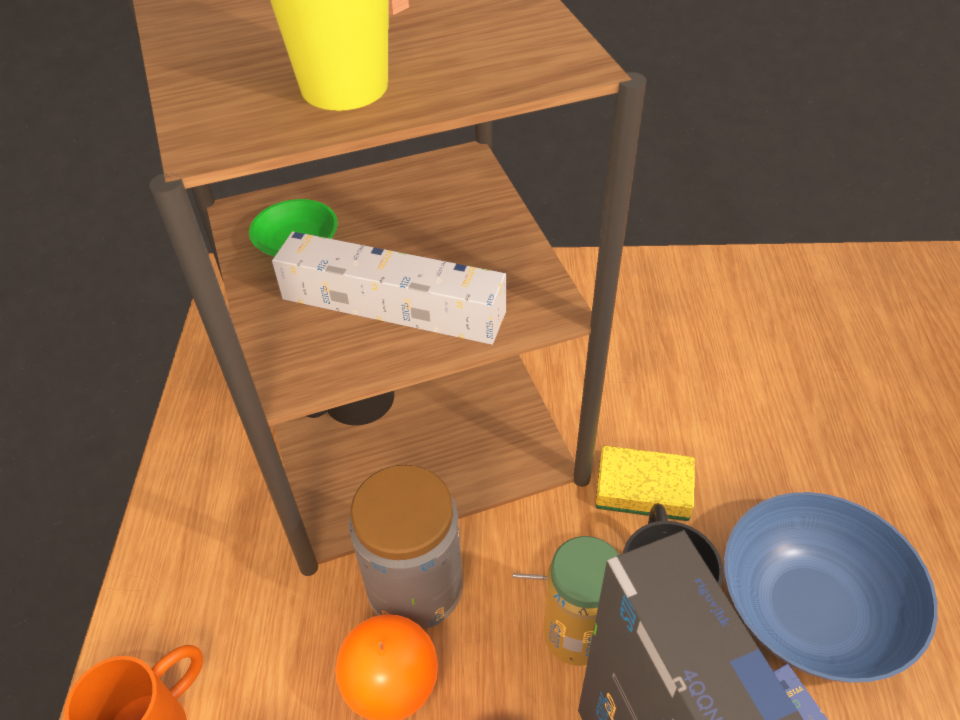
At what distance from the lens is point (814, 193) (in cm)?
214.6

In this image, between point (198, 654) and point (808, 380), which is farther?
point (808, 380)

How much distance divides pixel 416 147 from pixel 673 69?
2.786ft

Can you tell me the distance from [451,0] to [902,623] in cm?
62.8

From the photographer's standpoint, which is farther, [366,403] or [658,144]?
[658,144]

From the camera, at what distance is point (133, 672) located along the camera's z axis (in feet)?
2.228

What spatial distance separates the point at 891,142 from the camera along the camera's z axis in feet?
7.486

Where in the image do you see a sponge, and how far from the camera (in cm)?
(645, 482), 81.9 cm

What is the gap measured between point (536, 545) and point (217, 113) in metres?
0.493

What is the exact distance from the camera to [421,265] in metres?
0.670

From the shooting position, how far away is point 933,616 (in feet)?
2.291

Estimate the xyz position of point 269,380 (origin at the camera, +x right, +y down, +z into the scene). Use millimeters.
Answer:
(-163, 16, 654)

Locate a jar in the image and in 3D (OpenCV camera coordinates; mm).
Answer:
(408, 544), at (-55, 143, 651)

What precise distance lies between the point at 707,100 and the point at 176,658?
221.3 centimetres

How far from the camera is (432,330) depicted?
2.237ft

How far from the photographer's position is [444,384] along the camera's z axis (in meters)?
0.933

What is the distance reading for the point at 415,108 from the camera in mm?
502

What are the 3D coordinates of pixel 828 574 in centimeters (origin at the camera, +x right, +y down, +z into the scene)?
(32.2, 19.8, 77.7)

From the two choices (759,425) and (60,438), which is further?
(60,438)
